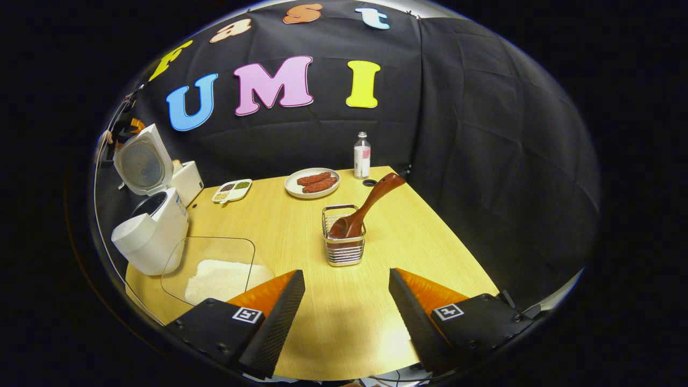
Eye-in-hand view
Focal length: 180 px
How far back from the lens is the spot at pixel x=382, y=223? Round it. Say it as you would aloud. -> forty-four centimetres
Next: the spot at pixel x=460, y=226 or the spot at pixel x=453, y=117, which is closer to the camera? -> the spot at pixel x=453, y=117
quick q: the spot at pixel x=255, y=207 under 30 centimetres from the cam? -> no
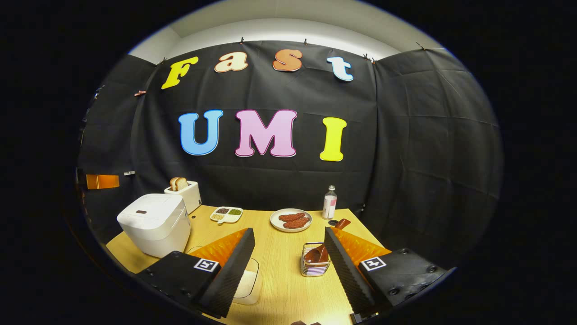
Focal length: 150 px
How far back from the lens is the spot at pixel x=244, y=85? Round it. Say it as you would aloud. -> seventy-three centimetres
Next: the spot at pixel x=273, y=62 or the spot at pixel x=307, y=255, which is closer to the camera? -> the spot at pixel x=307, y=255
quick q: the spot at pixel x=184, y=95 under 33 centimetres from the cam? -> no
